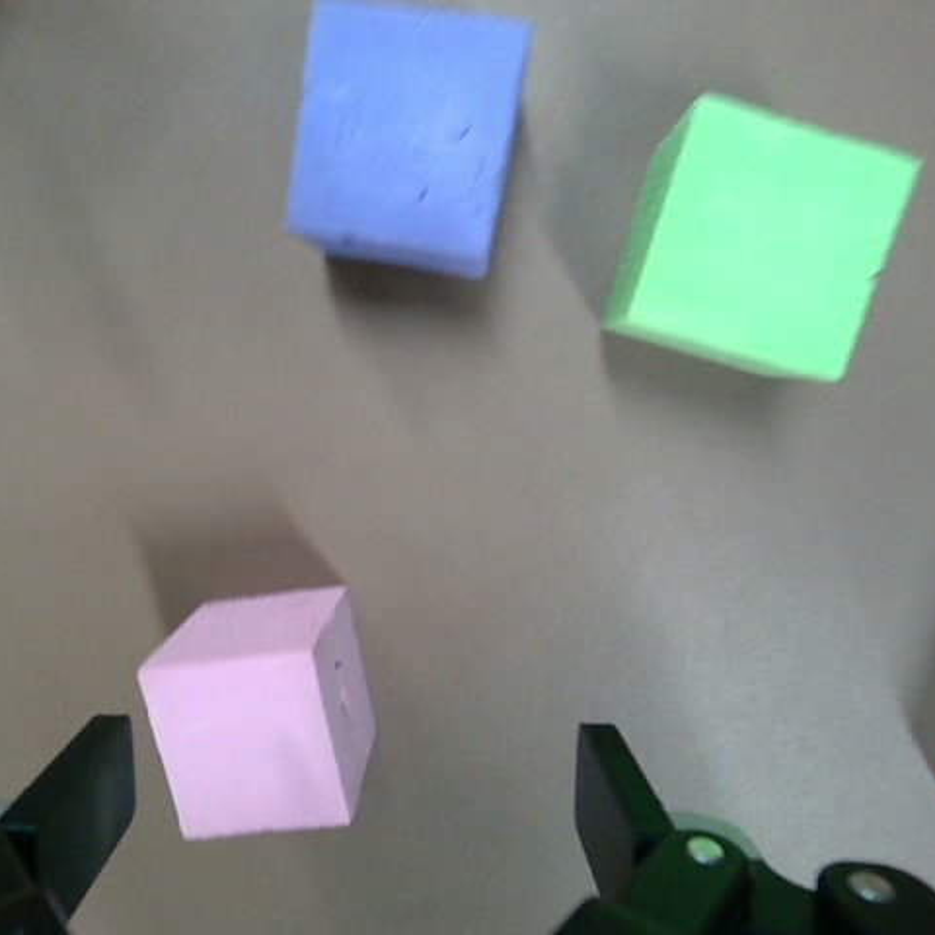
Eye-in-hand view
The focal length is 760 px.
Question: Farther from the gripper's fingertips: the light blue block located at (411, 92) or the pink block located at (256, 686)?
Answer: The light blue block.

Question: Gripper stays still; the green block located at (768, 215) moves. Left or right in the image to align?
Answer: Left.

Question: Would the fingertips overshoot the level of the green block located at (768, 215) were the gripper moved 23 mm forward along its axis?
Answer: Nope.

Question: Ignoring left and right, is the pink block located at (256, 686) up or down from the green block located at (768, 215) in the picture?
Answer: Down.

